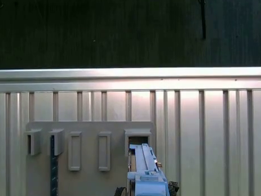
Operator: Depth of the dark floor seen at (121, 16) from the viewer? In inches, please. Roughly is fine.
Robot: 47in
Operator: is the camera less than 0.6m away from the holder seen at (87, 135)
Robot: Yes
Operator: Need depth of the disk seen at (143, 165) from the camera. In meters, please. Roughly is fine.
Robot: 0.18m
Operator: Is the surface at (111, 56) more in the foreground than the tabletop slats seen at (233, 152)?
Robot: No
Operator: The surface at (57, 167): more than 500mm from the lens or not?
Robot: No
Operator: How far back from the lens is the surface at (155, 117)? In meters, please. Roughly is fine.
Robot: 0.36m
